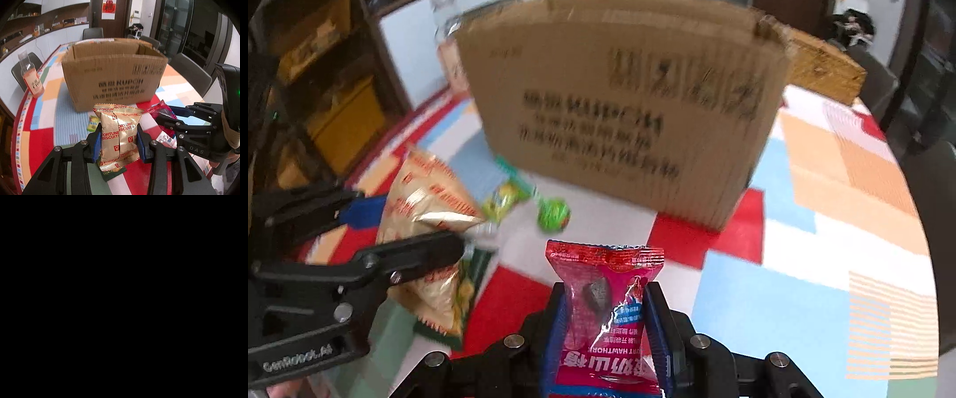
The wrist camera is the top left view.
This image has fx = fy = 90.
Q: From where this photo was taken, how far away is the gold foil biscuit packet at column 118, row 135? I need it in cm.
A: Roughly 9.1 cm from the viewpoint.
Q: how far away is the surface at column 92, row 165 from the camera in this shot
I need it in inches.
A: Depth: 6.0 in.
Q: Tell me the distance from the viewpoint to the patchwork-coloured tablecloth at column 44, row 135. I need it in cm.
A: The patchwork-coloured tablecloth at column 44, row 135 sits about 17.6 cm away.
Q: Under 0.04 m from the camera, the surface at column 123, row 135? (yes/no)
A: No.
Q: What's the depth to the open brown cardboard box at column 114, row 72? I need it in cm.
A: The open brown cardboard box at column 114, row 72 sits about 16.8 cm away.
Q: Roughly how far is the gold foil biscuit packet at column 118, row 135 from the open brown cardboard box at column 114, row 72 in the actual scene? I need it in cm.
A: ~12.0 cm
